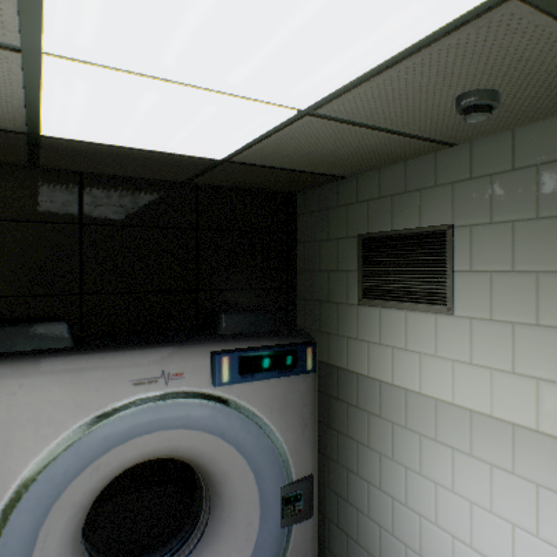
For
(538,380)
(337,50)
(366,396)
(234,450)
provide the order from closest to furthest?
(337,50), (538,380), (234,450), (366,396)

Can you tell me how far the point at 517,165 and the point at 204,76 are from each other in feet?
4.98

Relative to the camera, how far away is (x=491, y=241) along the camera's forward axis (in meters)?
2.19

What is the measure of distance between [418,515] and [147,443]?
168 cm

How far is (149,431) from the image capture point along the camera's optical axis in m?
2.49

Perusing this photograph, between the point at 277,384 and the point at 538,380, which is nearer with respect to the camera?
the point at 538,380

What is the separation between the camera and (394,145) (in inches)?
92.6

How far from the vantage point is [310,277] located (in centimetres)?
378

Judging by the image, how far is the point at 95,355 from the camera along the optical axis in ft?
7.91

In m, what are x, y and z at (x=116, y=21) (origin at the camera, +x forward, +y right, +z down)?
(1.24, -0.44, -0.71)

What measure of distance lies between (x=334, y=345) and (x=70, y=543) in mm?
2035

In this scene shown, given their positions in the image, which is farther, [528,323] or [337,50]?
[528,323]

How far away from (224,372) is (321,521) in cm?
192

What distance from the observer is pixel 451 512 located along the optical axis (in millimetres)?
2448

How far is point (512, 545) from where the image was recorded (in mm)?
2113

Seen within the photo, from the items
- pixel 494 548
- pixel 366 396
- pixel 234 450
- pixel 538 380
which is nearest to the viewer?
pixel 538 380

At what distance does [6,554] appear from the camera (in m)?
2.17

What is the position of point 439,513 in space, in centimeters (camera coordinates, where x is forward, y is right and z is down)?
(253, 95, 137)

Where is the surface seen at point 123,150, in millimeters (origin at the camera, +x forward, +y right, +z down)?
(2592, -877, -736)

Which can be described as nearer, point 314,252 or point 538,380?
point 538,380

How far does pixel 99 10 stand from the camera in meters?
1.19

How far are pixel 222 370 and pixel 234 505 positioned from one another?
36.1 inches

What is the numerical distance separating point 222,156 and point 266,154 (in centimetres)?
27
